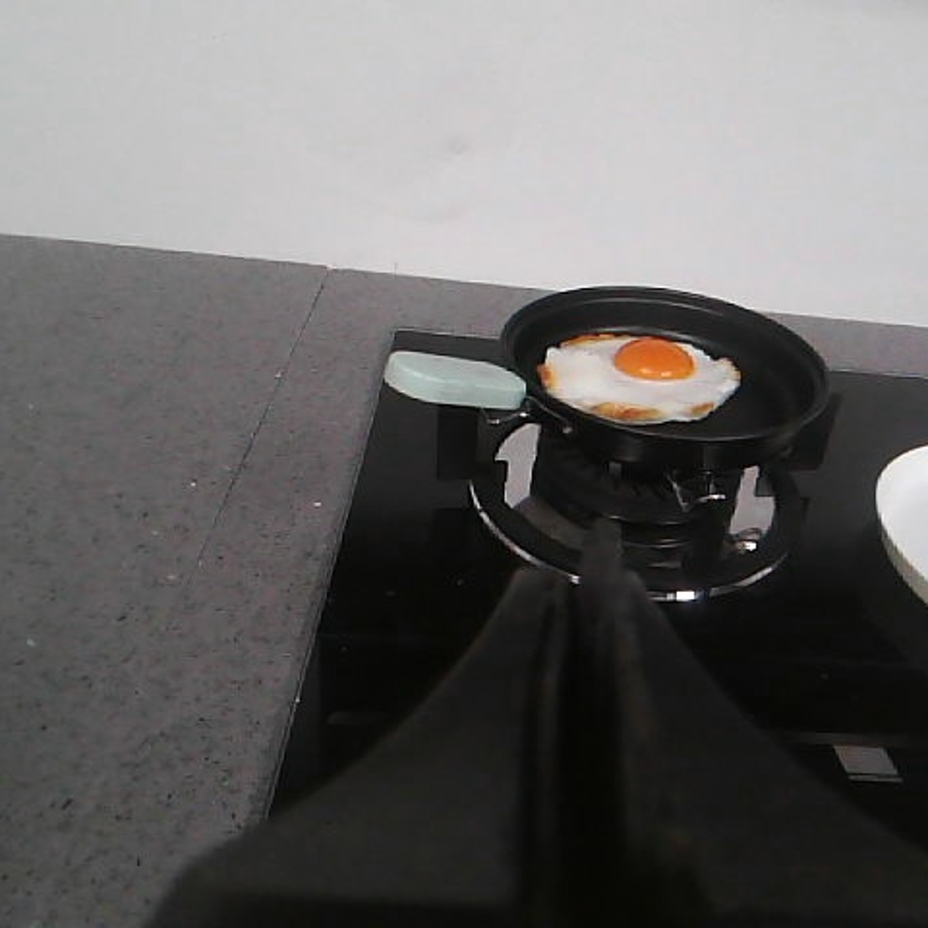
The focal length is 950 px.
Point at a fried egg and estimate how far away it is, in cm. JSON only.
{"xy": [625, 377], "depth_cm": 47.3}
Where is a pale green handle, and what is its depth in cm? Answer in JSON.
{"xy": [435, 377], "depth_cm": 36.7}
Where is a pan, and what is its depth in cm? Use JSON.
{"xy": [780, 397], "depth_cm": 48.2}
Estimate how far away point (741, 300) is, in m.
0.755
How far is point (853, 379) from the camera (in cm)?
67.1
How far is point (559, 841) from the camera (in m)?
0.073
